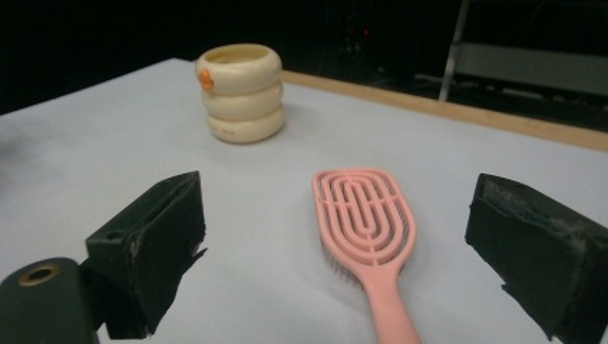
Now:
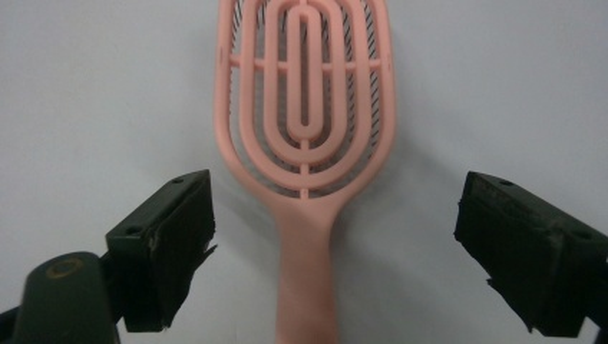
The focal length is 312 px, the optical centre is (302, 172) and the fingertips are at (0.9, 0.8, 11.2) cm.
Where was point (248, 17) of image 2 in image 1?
[326, 186]
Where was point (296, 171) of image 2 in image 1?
[367, 250]
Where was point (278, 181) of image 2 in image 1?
[359, 256]
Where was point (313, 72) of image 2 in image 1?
[364, 205]
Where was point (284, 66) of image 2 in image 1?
[349, 204]
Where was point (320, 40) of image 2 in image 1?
[363, 193]
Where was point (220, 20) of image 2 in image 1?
[314, 188]
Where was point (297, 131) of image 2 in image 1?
[363, 230]
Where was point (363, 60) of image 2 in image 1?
[388, 197]
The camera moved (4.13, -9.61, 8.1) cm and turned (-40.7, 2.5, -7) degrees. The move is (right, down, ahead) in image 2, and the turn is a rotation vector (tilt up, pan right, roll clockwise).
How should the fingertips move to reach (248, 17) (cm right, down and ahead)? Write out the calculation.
Same point in image 1: (326, 186)
Lens distortion: small
Corrected for the turn = (326, 186) rotated by (40.7, -2.5, 7) degrees = (330, -69)
Shift in y = -69 - 17 = -86 px
Pixels from centre = -69 - 172 = -241 px
Depth = (focal length * move down - pixels from centre * move ahead) / shift = (312 * (-9.61) - (-241) * 8.1) / (-86) = (-2998.32 - (-1952.1)) / (-86) = -1046.22 / (-86) = 12.2 cm
Right of the camera = (x - centre x) * depth / focal length = (248 - 302) * 12.2 / 312 = -2.1 cm
Down from the camera = (y - centre y) * depth / focal length = (17 - 172) * 12.2 / 312 = -6.1 cm
Offset = (right, down, depth) - fingertips = (-2.1, -6.1, 12.2) - (0.9, 0.8, 11.2) = (-3.0, -6.9, 1.0) cm
Between the fingers? no
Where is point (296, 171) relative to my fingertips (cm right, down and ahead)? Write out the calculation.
Same point in image 1: (367, 250)
Lens distortion: small
Corrected for the turn = (367, 250) rotated by (40.7, -2.5, 7) degrees = (361, 24)
Shift in y = 24 - 171 = -147 px
Pixels from centre = 24 - 172 = -148 px
Depth = (focal length * move down - pixels from centre * move ahead) / shift = (312 * (-9.61) - (-148) * 8.1) / (-147) = (-2998.32 - (-1198.8)) / (-147) = -1799.52 / (-147) = 12.2 cm
Right of the camera = (x - centre x) * depth / focal length = (296 - 302) * 12.2 / 312 = -0.2 cm
Down from the camera = (y - centre y) * depth / focal length = (171 - 172) * 12.2 / 312 = 0.0 cm
Offset = (right, down, depth) - fingertips = (-0.2, 0.0, 12.2) - (0.9, 0.8, 11.2) = (-1.1, -0.8, 1.0) cm
Between the fingers? maybe
